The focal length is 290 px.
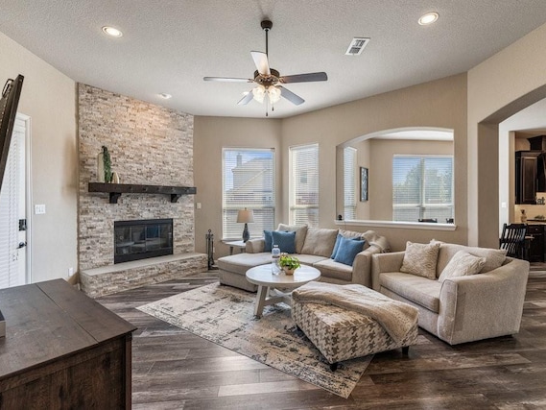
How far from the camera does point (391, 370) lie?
2.35 metres

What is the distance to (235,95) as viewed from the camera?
489 centimetres

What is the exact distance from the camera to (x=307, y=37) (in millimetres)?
3131

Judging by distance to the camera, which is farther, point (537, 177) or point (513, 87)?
point (537, 177)

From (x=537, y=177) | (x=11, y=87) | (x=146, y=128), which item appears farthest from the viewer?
(x=537, y=177)

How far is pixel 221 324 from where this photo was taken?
328cm

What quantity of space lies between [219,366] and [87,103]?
14.3ft

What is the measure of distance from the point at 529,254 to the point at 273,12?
7.41m

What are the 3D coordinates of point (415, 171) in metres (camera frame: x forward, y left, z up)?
(7.45, -3.75, 0.88)

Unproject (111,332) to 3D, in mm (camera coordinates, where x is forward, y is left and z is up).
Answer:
(1132, 611, -485)

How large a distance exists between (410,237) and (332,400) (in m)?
3.08

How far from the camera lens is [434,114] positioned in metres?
4.21

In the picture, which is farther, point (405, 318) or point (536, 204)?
point (536, 204)

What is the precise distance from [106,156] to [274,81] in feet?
10.6

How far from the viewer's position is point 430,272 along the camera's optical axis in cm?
346

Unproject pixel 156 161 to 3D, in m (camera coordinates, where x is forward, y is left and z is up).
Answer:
(5.52, 2.16, 0.81)

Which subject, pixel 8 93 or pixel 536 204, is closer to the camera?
pixel 8 93

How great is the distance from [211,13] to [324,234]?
138 inches

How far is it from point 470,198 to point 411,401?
3.02 metres

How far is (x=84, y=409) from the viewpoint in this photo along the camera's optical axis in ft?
3.49

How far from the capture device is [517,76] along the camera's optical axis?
10.4 feet

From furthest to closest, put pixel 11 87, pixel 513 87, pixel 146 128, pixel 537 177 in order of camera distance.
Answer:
pixel 537 177 > pixel 146 128 > pixel 513 87 > pixel 11 87

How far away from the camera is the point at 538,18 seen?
2.72 meters
